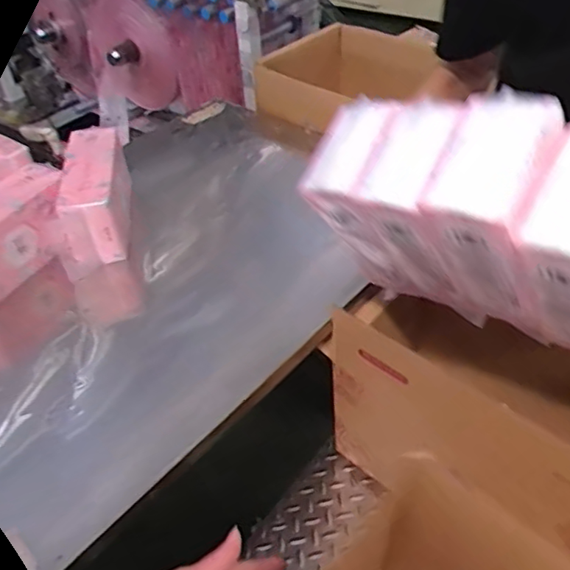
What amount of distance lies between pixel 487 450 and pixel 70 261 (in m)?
0.664

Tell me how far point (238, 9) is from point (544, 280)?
1375 mm

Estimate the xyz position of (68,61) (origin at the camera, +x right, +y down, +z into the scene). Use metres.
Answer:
(-0.676, -0.699, 1.777)

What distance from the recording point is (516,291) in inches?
23.45

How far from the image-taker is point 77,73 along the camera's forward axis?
1.876 m

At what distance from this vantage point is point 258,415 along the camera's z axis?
6.057 ft

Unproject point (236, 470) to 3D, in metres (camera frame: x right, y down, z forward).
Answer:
(-0.160, 0.607, 1.862)

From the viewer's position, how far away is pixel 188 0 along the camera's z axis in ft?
5.345

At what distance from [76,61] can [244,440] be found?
4.298 feet

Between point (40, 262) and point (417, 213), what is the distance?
0.624 metres

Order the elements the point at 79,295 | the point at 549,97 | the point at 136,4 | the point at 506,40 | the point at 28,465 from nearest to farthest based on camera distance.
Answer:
1. the point at 549,97
2. the point at 506,40
3. the point at 79,295
4. the point at 28,465
5. the point at 136,4

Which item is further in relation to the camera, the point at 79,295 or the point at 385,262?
the point at 79,295

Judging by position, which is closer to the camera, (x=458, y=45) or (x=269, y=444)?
(x=458, y=45)

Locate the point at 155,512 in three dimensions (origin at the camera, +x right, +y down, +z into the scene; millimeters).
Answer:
(-426, 749, 1872)

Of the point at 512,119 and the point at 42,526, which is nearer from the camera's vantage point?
the point at 512,119

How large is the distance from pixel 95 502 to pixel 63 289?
23.33 inches

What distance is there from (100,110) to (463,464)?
5.400 ft

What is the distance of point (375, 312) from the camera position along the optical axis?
2.997 feet

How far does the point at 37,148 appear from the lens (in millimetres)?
1006

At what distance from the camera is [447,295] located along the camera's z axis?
2.418 ft

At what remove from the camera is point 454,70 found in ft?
2.801

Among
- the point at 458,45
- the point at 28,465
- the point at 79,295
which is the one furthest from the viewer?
the point at 28,465

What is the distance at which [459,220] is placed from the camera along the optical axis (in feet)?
1.685
